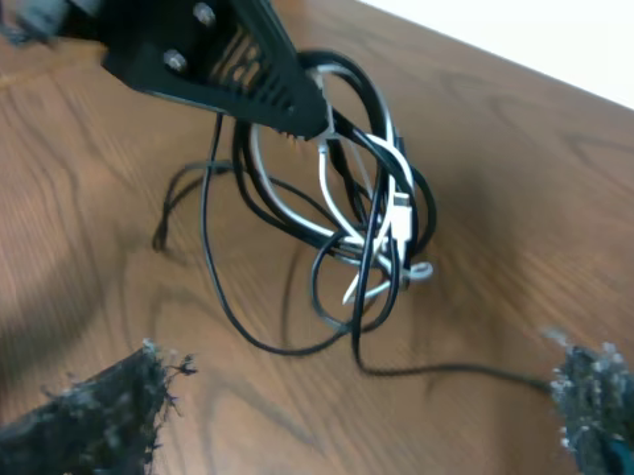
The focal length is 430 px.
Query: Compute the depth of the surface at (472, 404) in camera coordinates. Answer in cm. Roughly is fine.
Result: Roughly 31 cm.
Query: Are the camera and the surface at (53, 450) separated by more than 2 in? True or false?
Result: True
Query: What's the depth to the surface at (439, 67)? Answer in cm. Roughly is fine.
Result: The camera is 62 cm from the surface at (439, 67).
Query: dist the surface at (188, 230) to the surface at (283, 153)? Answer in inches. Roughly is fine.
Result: Just about 6 in.
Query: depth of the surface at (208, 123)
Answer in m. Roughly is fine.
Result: It's about 0.60 m away.
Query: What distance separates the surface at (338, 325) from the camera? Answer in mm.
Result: That's 371 mm.
